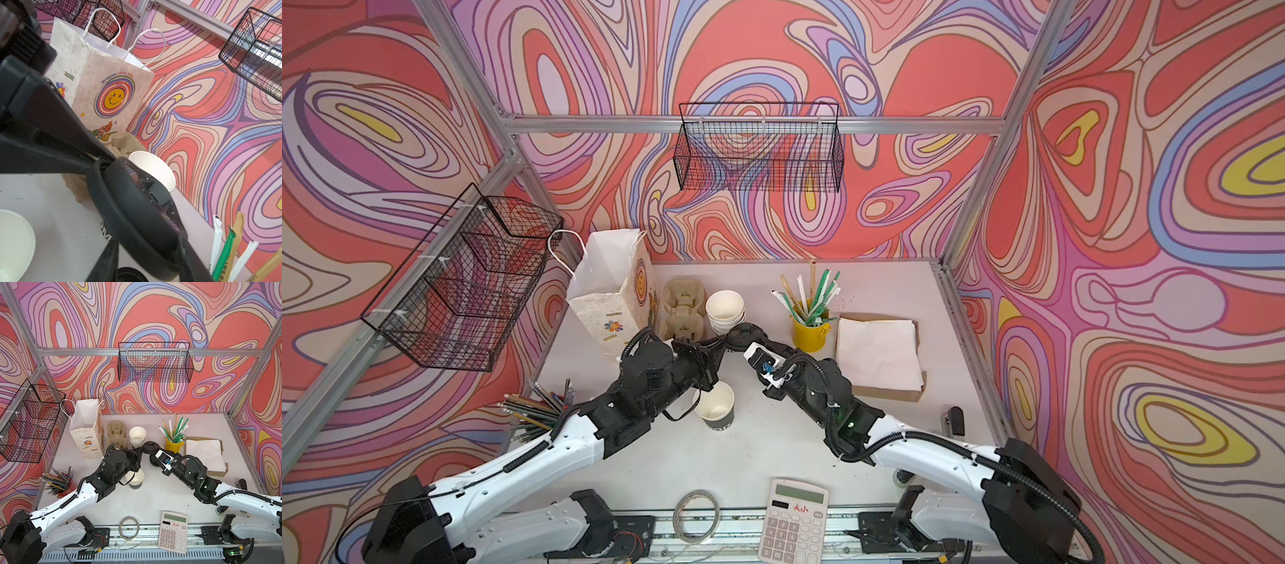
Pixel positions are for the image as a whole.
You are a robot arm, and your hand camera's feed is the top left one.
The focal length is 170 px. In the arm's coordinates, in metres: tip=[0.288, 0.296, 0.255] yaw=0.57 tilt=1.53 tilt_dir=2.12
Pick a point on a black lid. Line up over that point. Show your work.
Black lid: at (129, 199)
Spot straight below the gripper: (147, 247)
Offset right in the image ≈ -0.023 m
Offset up in the image ≈ 0.007 m
Image right, in the arm's axes = (cos(yaw), sin(yaw)) = (cos(0.57), sin(0.57)) = (0.842, 0.540)
Image up, in the arm's axes = (-sin(yaw), cos(yaw)) = (-0.540, 0.842)
Move = offset right × image right + offset up × image up = -0.023 × (0.842, 0.540) + 0.007 × (-0.540, 0.842) = (-0.023, -0.007) m
Goal = tip + move = (0.288, 0.296) + (-0.023, -0.007) = (0.265, 0.289) m
Distance to move = √((-0.023)² + (-0.007)²) = 0.024 m
Already lined up (within 0.02 m)? 0.024 ≥ 0.02, so no
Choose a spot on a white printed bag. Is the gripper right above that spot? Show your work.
White printed bag: at (101, 86)
Spot straight below the gripper: (147, 247)
Offset right in the image ≈ -0.101 m
Offset up in the image ≈ 0.321 m
Image right, in the arm's axes = (cos(yaw), sin(yaw)) = (cos(0.57), sin(0.57)) = (0.842, 0.540)
Image up, in the arm's axes = (-sin(yaw), cos(yaw)) = (-0.540, 0.842)
Move = offset right × image right + offset up × image up = -0.101 × (0.842, 0.540) + 0.321 × (-0.540, 0.842) = (-0.258, 0.216) m
Goal = tip + move = (0.288, 0.296) + (-0.258, 0.216) = (0.030, 0.512) m
Distance to move = √((-0.258)² + 0.216²) = 0.336 m
Lined up (within 0.02 m)? 0.336 ≥ 0.02, so no
